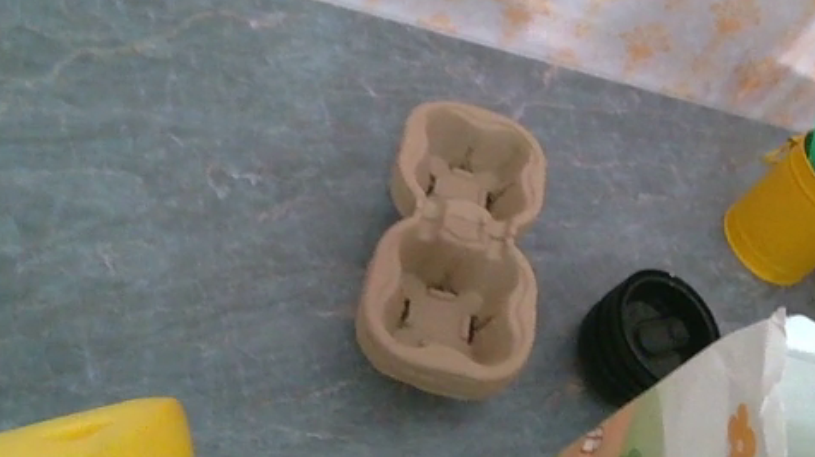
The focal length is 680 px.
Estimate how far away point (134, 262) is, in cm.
42.1
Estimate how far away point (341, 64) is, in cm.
58.8
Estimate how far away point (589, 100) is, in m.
0.682
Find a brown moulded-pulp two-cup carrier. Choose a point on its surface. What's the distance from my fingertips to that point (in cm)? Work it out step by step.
Where the fingertips would meet: pixel (505, 430), depth ≈ 9.4 cm
Brown moulded-pulp two-cup carrier: pixel (446, 317), depth ≈ 44.5 cm
Forward = object depth - fingertip depth = 44.5 - 9.4 = 35.1 cm
Right of the fingertips ≈ -3.5 cm
Down from the fingertips ≈ 5.5 cm
Straight-line distance = √(forward² + right² + down²) = √(35.1² + (-3.5)² + 5.5²) = 35.7 cm
